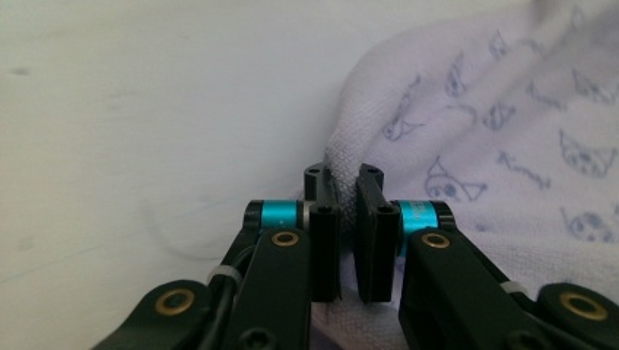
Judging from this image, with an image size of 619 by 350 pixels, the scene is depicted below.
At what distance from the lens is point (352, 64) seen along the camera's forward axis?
0.189 m

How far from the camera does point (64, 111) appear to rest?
0.500 feet

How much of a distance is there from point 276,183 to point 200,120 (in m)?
0.052

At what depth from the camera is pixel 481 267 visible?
0.206 ft

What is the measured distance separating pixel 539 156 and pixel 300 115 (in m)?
0.120

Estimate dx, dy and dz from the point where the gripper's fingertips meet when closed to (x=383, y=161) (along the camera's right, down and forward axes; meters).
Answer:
(0.019, -0.013, 0.011)

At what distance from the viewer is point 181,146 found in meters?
0.147

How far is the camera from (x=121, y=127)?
5.92 inches

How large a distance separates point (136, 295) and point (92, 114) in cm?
9.4

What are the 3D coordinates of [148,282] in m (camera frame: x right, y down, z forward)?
(-0.059, 0.039, 0.115)

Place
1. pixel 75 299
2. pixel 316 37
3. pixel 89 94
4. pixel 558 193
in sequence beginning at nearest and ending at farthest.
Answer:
1. pixel 75 299
2. pixel 558 193
3. pixel 89 94
4. pixel 316 37

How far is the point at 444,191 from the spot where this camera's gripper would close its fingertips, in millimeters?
51

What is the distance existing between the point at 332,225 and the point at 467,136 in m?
0.105

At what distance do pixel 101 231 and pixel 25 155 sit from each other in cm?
5.5

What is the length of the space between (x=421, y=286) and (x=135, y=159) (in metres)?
0.130

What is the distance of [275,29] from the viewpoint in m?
0.201

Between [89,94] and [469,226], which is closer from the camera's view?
[469,226]

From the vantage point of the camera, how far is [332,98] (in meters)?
0.172

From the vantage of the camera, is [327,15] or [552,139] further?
[327,15]

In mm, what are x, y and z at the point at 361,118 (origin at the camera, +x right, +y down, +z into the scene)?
(18, -20, 113)

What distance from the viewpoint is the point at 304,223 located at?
0.085m

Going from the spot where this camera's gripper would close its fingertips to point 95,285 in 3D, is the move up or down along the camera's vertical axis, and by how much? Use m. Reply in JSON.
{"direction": "down", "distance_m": 0.032}

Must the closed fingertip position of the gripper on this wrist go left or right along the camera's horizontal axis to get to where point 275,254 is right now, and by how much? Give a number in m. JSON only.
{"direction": "left", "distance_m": 0.017}

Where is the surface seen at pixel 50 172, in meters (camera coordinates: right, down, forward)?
(-0.111, -0.001, 0.134)

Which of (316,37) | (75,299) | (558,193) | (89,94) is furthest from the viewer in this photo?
(316,37)

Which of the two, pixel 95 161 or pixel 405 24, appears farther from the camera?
pixel 405 24

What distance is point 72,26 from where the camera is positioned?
18.6 centimetres
